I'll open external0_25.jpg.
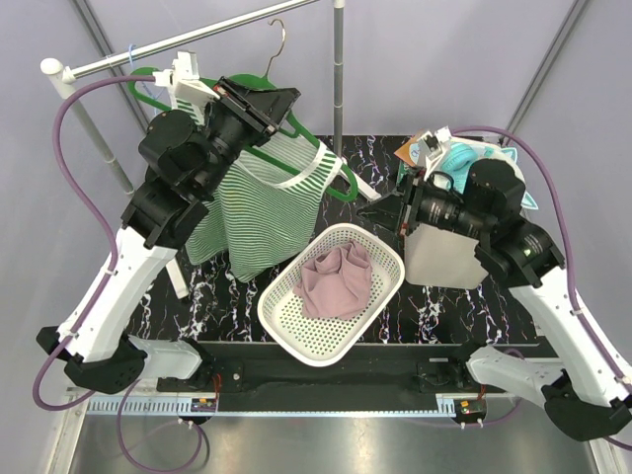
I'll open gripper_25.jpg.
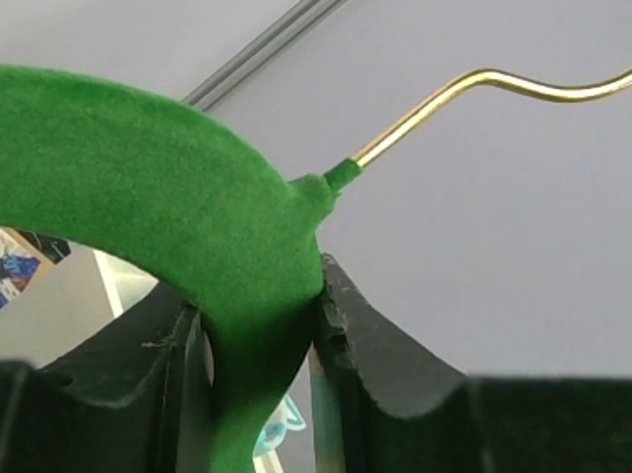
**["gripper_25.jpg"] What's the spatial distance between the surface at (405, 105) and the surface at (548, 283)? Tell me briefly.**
Looks like 27.8 centimeters.

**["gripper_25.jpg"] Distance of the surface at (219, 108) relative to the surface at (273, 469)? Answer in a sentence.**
My estimate is 53.4 centimeters.

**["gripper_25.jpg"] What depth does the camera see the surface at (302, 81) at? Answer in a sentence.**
Its depth is about 91.2 centimeters.

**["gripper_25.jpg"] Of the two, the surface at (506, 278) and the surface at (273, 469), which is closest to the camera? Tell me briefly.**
The surface at (273, 469), by the look of it.

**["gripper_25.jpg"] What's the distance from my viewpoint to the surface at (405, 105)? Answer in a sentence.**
Its depth is about 84.3 centimeters.

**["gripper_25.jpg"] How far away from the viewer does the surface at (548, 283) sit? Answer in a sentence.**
It's 76.1 centimeters away.

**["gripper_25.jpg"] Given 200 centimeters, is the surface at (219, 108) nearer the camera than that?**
Yes

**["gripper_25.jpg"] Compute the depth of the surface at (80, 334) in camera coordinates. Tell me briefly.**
54.1 centimeters, roughly.

